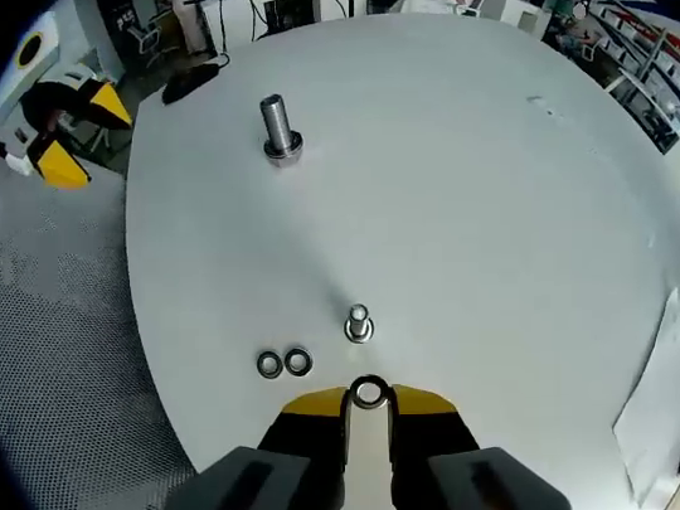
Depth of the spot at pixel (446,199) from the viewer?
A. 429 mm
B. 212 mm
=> B
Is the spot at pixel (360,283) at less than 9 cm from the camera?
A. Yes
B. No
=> B
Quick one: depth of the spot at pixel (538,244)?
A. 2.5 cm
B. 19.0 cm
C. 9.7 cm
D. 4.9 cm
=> B
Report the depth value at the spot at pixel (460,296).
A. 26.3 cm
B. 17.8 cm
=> B
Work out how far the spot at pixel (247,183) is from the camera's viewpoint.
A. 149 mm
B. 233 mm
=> B
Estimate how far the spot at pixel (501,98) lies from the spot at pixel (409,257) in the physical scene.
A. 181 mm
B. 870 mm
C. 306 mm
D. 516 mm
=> C
